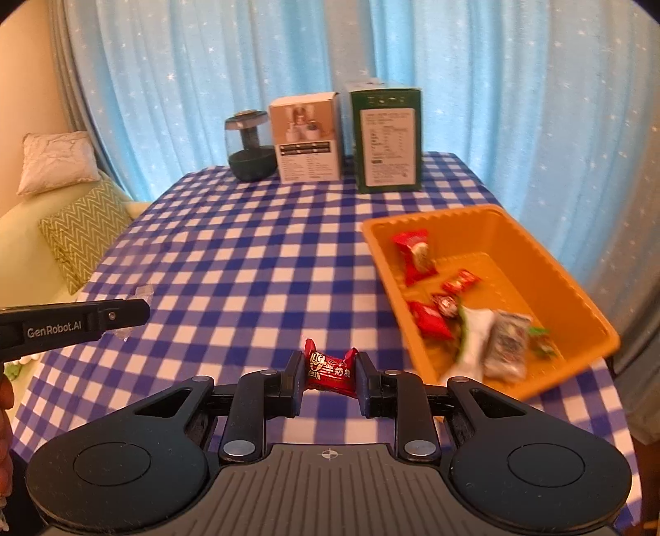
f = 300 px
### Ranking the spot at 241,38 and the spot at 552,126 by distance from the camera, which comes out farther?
the spot at 241,38

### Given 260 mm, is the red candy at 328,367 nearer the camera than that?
yep

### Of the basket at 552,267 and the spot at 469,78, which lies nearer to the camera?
the basket at 552,267

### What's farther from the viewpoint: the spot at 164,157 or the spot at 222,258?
the spot at 164,157

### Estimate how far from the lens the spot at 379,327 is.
approx. 342 mm

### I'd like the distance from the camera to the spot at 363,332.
approx. 339 mm

